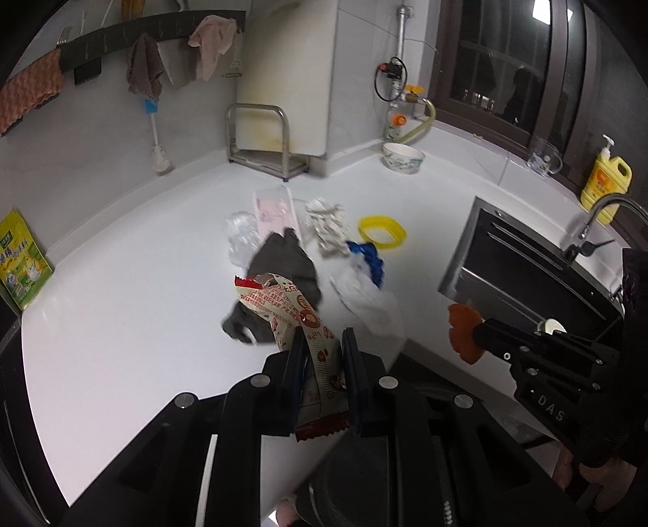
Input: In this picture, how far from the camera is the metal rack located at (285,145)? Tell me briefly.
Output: Maybe 455 millimetres.
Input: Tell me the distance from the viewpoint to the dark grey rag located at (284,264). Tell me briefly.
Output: Maybe 263 millimetres.
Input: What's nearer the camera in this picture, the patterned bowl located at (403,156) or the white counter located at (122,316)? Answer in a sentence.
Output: The white counter is closer to the camera.
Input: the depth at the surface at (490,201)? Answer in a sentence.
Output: Its depth is about 579 millimetres.
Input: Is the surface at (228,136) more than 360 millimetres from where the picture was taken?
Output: Yes
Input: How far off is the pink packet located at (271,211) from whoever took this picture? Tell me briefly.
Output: 335 millimetres.
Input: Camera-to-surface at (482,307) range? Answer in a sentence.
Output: The surface at (482,307) sits about 310 millimetres away.
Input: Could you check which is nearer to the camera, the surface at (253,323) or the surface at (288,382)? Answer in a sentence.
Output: The surface at (288,382) is closest.
